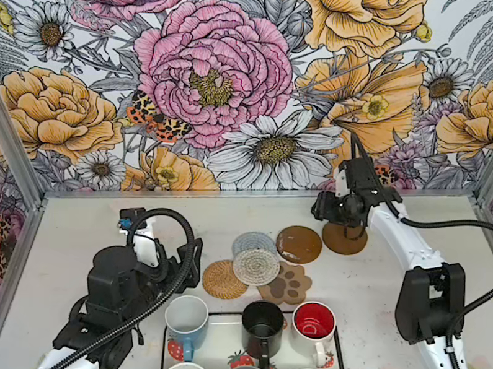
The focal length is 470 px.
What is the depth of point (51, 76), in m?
1.033
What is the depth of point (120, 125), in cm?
113.1
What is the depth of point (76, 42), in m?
0.972
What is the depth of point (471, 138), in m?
1.166
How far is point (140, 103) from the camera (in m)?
1.085
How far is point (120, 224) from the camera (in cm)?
67.2
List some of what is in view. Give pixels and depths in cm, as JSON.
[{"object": "scratched brown round coaster", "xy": [298, 244], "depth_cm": 114.6}, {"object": "cork paw print coaster", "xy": [291, 285], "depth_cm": 106.0}, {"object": "white mug red inside", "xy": [312, 324], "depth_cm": 96.5}, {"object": "black mug", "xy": [262, 322], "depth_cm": 93.5}]
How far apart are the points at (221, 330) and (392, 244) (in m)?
0.393
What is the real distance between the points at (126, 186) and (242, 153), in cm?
33.5
